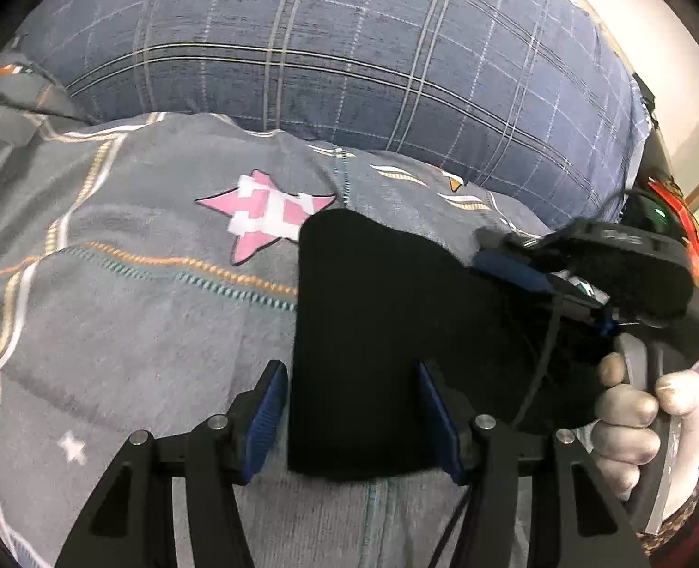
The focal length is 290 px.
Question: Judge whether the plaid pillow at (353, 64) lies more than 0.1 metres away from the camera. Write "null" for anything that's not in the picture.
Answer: Yes

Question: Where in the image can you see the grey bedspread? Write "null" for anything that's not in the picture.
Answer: (136, 305)

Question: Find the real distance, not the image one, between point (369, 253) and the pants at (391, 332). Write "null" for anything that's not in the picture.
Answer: About 0.049 metres

